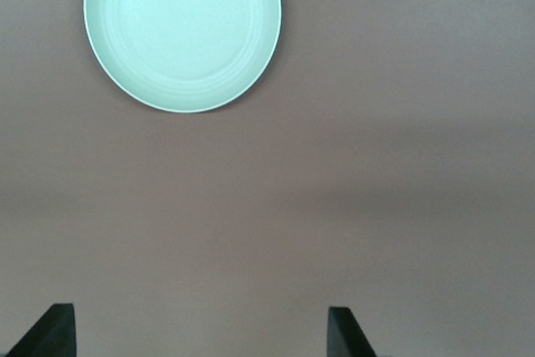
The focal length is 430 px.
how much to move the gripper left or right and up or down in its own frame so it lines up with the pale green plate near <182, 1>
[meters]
left by 0.046, up by 0.205
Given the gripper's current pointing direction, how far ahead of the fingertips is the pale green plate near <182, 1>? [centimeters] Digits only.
36.8
